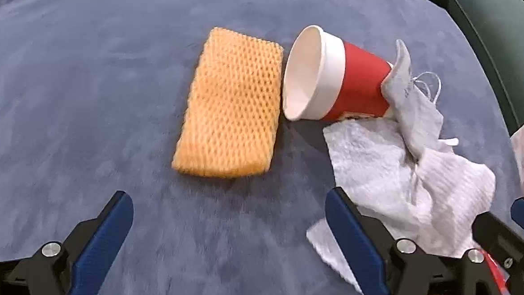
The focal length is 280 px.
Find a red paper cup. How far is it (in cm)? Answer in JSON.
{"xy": [333, 79], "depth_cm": 16.3}
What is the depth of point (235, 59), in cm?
21.8
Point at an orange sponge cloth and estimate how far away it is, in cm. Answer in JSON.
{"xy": [229, 128], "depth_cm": 18.5}
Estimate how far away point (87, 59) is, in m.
0.24
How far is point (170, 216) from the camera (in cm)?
17.1
